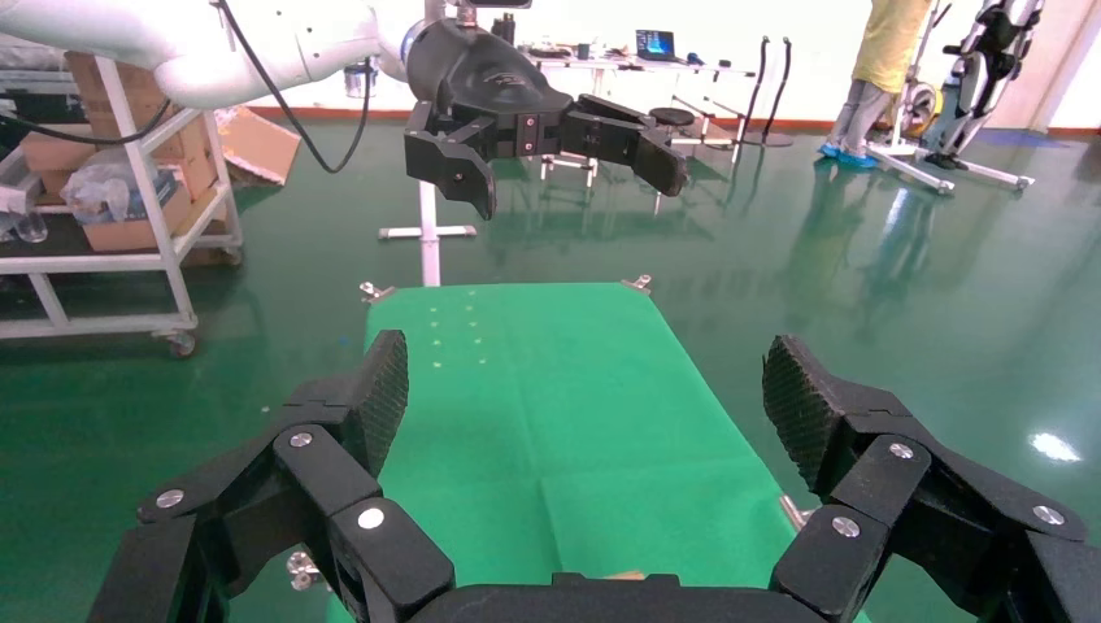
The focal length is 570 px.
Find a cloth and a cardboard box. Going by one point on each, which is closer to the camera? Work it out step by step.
Cloth: at (873, 65), depth ≈ 354.9 cm
Cardboard box: at (112, 236), depth ≈ 160.6 cm
Compare the depths: 160.6 < 354.9
Closer: cardboard box
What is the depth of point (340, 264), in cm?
236.4
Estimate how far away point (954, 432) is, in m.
1.812
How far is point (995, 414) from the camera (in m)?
1.887
